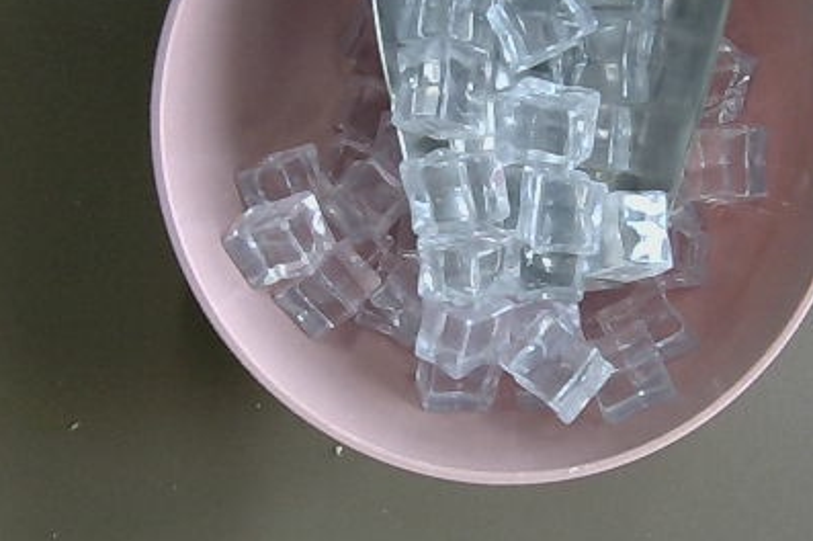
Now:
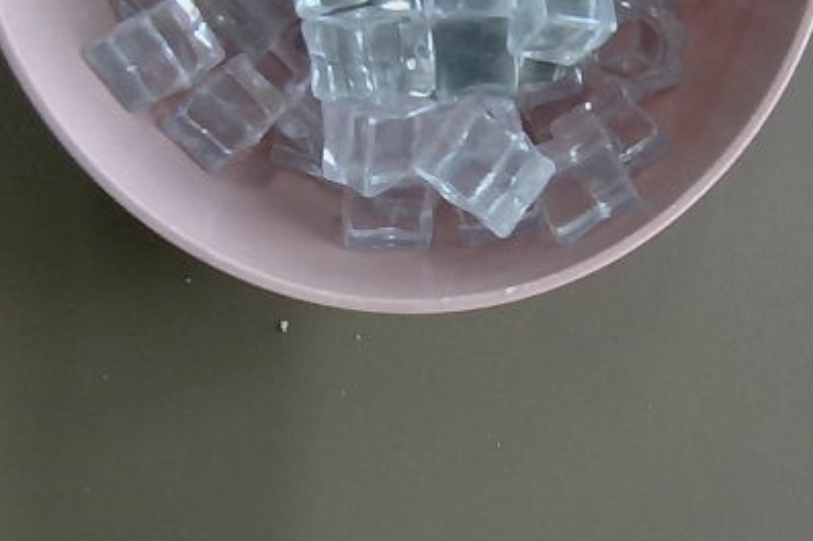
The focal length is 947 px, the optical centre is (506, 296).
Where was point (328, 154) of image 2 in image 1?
[421, 339]
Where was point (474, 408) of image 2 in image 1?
[498, 529]
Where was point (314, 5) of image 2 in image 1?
[428, 224]
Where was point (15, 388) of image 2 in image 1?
[92, 492]
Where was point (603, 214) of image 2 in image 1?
[643, 401]
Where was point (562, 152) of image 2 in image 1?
[611, 347]
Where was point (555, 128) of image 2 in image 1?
[603, 319]
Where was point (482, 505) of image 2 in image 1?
out of view
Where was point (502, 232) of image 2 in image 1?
[567, 419]
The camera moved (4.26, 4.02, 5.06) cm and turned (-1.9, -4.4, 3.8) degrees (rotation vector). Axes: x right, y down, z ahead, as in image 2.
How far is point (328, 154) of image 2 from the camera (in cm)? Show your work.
In image 1: (421, 339)
Lens distortion: small
Without the rotation = (421, 339) rotated by (1.9, 4.4, -3.8) degrees = (496, 311)
Parallax in x = 496 − 328 = 168 px
Pixels from centre = 496 − 506 = -10 px
Depth = (focal length × move right − pixels from centre × move ahead) ÷ parallax = (947 × 4.26 − (-10) × 5.06) ÷ 168 = (4034.22 − (-50.6)) ÷ 168 = 4084.82 ÷ 168 = 24.3 cm
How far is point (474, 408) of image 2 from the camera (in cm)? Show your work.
In image 1: (498, 529)
Lens distortion: small
Without the rotation = (498, 529) rotated by (1.9, 4.4, -3.8) degrees = (585, 494)
Parallax in x = 585 − 474 = 111 px
Pixels from centre = 585 − 506 = 79 px
Depth = (focal length × move right − pixels from centre × move ahead) ÷ parallax = (947 × 4.26 − 79 × 5.06) ÷ 111 = (4034.22 − 399.74) ÷ 111 = 3634.48 ÷ 111 = 32.7 cm
